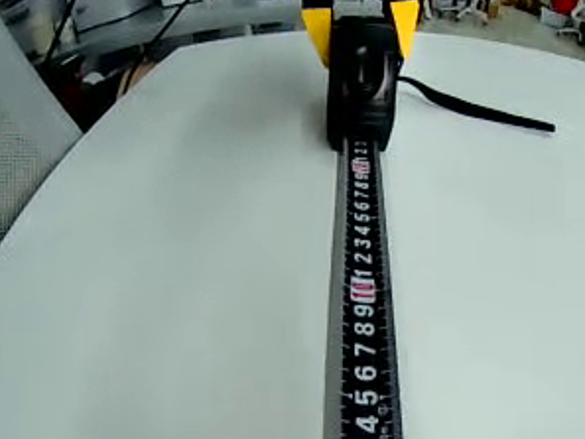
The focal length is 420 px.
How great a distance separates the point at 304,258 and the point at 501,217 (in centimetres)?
11.5

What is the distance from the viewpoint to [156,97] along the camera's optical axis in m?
0.42

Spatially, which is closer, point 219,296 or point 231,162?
point 219,296

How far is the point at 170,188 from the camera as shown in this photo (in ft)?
0.88

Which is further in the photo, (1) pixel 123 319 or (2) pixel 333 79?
(2) pixel 333 79

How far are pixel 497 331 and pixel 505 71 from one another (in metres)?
0.39

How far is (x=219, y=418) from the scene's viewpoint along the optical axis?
14.3cm

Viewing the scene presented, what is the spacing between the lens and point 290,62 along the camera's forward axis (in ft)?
1.49

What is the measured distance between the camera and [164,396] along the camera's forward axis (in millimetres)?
153

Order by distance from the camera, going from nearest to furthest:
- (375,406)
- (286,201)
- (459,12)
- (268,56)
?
(375,406) → (286,201) → (268,56) → (459,12)

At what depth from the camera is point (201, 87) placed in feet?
1.38

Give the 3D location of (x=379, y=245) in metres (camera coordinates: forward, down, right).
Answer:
(0.189, 0.011, 0.040)

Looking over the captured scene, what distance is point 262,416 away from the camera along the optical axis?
0.466ft

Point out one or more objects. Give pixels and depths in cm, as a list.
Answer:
- case (359, 69): 25.3 cm
- blade (363, 335): 14.9 cm

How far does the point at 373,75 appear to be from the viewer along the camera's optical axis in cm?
25.2

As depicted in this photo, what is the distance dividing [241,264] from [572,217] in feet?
0.65

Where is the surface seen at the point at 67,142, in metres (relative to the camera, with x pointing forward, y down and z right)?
(0.370, -0.089, -0.224)

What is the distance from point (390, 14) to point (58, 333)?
0.954 ft
